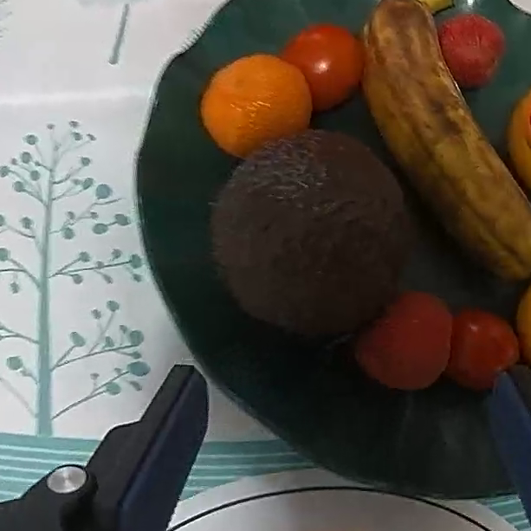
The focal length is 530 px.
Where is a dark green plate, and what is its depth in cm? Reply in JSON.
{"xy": [425, 441], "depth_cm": 16.8}
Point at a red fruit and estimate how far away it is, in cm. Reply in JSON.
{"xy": [401, 351], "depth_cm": 16.2}
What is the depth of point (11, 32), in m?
0.217
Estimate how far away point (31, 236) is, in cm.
18.2
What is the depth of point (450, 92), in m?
0.196
